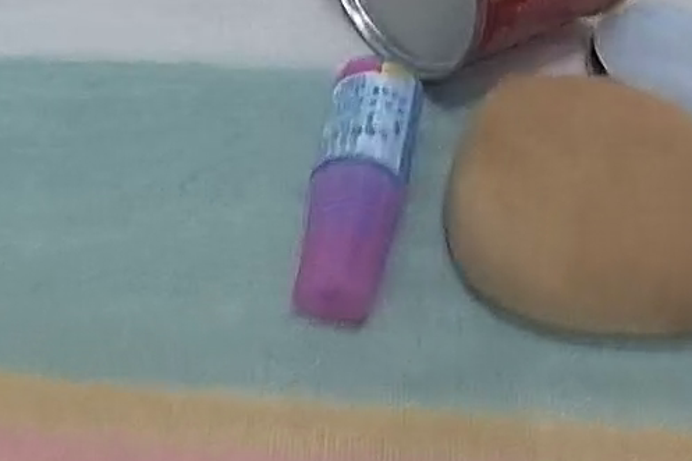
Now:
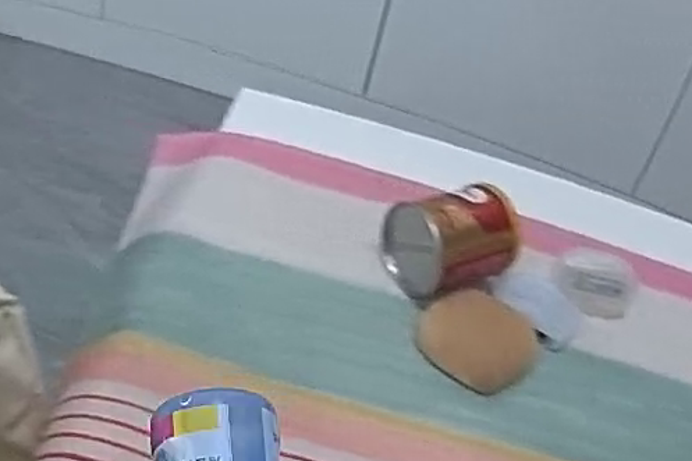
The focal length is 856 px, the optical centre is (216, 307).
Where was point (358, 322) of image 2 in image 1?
[301, 168]
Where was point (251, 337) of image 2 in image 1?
[14, 270]
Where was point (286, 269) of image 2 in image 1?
[108, 72]
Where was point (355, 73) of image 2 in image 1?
out of view
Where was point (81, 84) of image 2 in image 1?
out of view
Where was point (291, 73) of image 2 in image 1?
out of view
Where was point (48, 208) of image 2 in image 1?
out of view
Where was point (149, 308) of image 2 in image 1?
out of view
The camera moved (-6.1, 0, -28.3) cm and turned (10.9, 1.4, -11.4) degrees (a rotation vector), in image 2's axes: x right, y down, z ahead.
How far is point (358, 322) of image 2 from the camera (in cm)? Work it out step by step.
Match in image 1: (301, 168)
Lens distortion: small
Corrected for the turn = (301, 168) rotated by (-10.9, -1.4, 11.4) degrees = (289, 348)
Disparity in x = 289 - 358 = -69 px
Pixels from centre = 289 - 216 = 73 px
Depth = (focal length * move right - pixels from centre * move ahead) / disparity = (856 * (-6.1) - 73 * (-28.3)) / (-69) = (-5221.6 - (-2065.9)) / (-69) = -3155.7 / (-69) = 45.7 cm
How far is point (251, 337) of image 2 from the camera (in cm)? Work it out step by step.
Match in image 1: (14, 270)
Lens distortion: small
Corrected for the turn = (14, 270) rotated by (-10.9, -1.4, 11.4) degrees = (-14, 391)
Disparity in x = -14 - 251 = -265 px
Pixels from centre = -14 - 216 = -230 px
Depth = (focal length * move right - pixels from centre * move ahead) / disparity = (856 * (-6.1) - (-230) * (-28.3)) / (-265) = (-5221.6 - 6509) / (-265) = -11730.6 / (-265) = 44.3 cm
